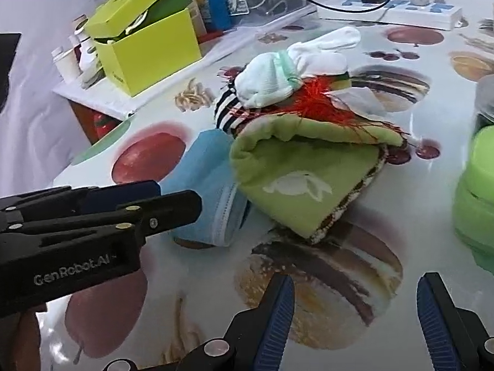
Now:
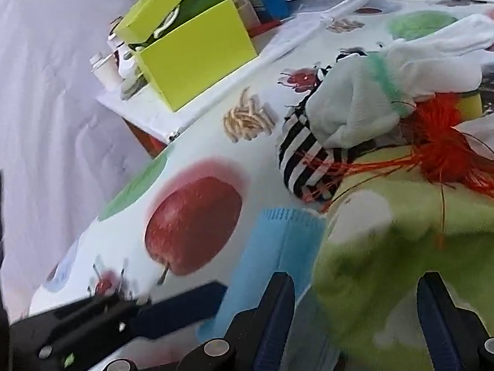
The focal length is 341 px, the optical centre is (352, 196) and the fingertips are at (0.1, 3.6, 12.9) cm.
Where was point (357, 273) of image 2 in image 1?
[254, 149]
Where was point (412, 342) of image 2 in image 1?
[285, 192]
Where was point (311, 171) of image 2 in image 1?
[234, 118]
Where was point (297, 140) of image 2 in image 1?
[227, 100]
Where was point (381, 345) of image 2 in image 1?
[267, 191]
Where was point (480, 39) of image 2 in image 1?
[349, 42]
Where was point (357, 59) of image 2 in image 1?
[270, 54]
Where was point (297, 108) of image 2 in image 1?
[229, 83]
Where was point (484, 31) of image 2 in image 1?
[353, 37]
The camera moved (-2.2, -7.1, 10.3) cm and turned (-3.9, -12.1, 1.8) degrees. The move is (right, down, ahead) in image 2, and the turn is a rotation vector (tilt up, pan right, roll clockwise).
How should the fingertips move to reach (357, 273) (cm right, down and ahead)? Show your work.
In image 1: (254, 149)
Lens distortion: small
Without the rotation = (254, 149) rotated by (3.9, 12.1, -1.8) degrees = (326, 129)
Shift in y = 129 - 273 = -144 px
Pixels from centre = 129 - 196 = -67 px
Depth = (focal length * move down - pixels from centre * move ahead) / shift = (341 * (-7.1) - (-67) * 10.3) / (-144) = (-2421.1 - (-690.1)) / (-144) = -1731 / (-144) = 12.0 cm
Right of the camera = (x - centre x) * depth / focal length = (357 - 352) * 12.0 / 341 = 0.2 cm
Down from the camera = (y - centre y) * depth / focal length = (273 - 196) * 12.0 / 341 = 2.7 cm
Offset = (right, down, depth) - fingertips = (0.2, 2.7, 12.0) - (0.1, 3.6, 12.9) = (0.1, -0.9, -0.9) cm
Between the fingers? maybe
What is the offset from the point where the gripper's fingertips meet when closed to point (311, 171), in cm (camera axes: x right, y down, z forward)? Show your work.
In image 1: (234, 118)
Lens distortion: too large to triangulate
Depth by eye ~ 18.8 cm
Right of the camera = (x - centre x) * depth / focal length = (311 - 352) * 18.8 / 341 = -2.3 cm
Down from the camera = (y - centre y) * depth / focal length = (171 - 196) * 18.8 / 341 = -1.4 cm
Offset = (right, down, depth) - fingertips = (-2.3, -1.4, 18.8) - (0.1, 3.6, 12.9) = (-2.4, -5.0, 5.9) cm
Between the fingers? no
